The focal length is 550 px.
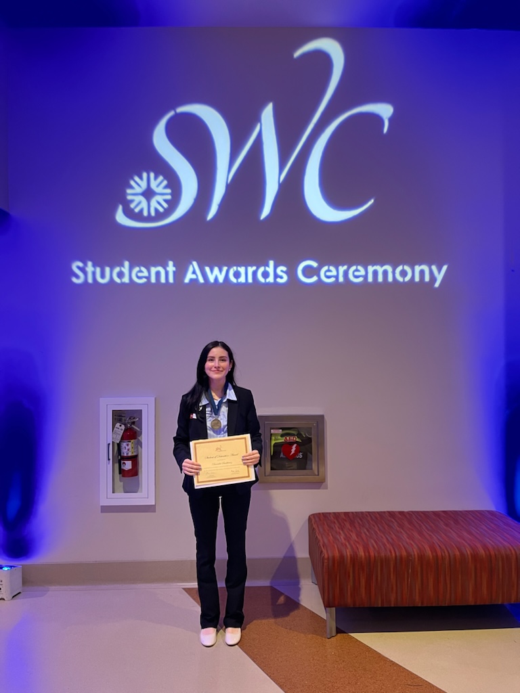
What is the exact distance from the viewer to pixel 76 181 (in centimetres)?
405

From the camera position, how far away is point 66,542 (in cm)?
399

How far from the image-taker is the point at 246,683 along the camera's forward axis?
2744 mm

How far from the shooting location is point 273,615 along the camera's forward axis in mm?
3482

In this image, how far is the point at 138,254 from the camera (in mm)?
4062

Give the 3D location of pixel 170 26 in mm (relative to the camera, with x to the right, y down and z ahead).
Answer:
(-656, -2359, 4039)

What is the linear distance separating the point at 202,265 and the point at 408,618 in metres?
2.75

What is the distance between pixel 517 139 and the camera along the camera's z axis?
4129 millimetres

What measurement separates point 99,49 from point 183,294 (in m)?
1.92

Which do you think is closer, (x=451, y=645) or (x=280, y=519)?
(x=451, y=645)

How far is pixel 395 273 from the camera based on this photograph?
4.07 m

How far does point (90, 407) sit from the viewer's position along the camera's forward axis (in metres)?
4.04

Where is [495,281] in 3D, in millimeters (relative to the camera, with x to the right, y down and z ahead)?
(1762, -484, 4102)

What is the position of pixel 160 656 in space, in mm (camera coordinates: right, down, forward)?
(-546, 1698, 2996)

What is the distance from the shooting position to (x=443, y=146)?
4.10 meters

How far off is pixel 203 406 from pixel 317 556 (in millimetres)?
1170

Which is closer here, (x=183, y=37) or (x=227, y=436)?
(x=227, y=436)

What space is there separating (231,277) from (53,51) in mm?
2113

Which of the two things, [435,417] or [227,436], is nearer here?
[227,436]

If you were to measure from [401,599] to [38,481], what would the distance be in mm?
2626

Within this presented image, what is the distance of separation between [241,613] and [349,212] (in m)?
2.80
